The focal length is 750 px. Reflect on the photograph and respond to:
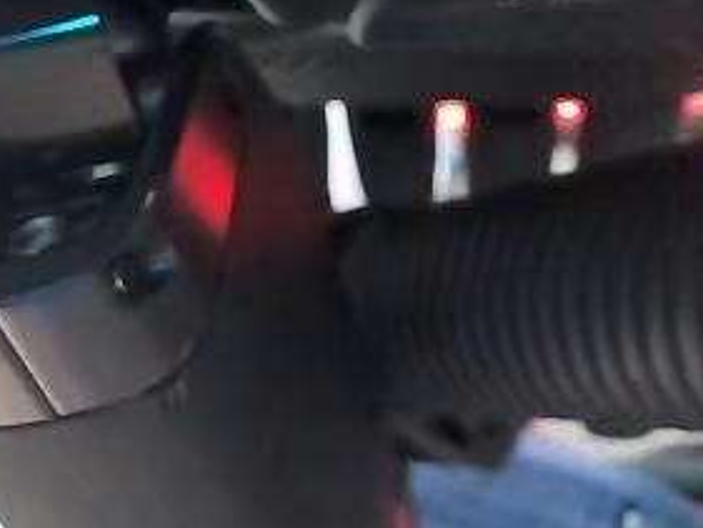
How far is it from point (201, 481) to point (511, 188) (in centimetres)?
4.2

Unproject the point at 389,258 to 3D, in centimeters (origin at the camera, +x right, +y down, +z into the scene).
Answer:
(0.4, 0.0, 8.0)

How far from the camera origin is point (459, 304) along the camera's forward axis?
75 millimetres

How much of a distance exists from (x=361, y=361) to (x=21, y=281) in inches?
1.37

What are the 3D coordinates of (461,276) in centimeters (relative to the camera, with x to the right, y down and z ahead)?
(1.1, 0.1, 7.5)

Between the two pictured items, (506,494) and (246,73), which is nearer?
(246,73)

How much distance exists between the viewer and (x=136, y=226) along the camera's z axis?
0.191 ft

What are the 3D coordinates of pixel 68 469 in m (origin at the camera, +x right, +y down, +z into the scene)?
(-0.024, 0.018, 0.065)

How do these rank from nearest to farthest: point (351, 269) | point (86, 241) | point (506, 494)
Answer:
point (86, 241) < point (351, 269) < point (506, 494)

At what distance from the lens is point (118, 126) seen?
63mm

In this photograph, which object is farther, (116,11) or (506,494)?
(506,494)

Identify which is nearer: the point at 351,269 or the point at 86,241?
the point at 86,241

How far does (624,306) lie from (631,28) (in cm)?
2.3

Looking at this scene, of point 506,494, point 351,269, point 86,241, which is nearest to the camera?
point 86,241

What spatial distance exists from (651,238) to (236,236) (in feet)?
0.12

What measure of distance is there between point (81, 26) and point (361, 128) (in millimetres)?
49

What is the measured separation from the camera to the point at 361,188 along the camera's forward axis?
4.57 inches

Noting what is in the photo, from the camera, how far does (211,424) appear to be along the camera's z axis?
0.214 ft

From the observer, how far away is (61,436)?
0.06 metres

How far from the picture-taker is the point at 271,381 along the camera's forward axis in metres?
0.07

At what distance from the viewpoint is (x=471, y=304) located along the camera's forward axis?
0.07 m

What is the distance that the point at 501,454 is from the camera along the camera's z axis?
92mm
